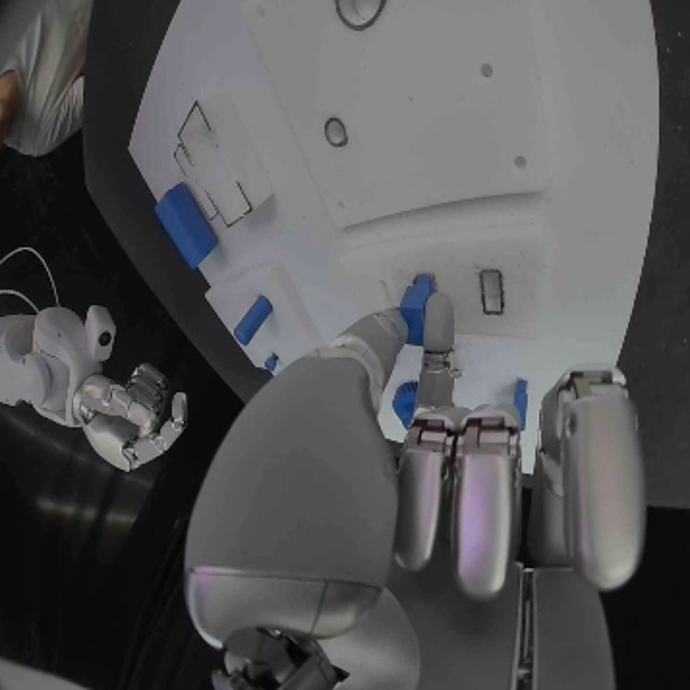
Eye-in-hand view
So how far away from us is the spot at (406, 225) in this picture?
13.2 cm
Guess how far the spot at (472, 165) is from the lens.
9.0 cm
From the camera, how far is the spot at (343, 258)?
16.3 cm
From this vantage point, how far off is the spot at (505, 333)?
12.8 cm
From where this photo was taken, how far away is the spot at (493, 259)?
10.8 cm
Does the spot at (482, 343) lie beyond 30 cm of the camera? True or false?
False
